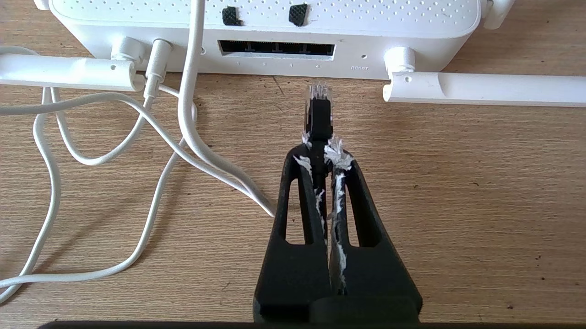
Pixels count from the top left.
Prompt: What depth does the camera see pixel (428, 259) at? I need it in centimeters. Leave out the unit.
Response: 13.3

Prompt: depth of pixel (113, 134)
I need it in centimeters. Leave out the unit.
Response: 15.3

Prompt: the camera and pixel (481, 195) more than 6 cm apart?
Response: Yes.

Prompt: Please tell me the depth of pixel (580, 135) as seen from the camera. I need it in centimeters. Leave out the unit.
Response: 15.0

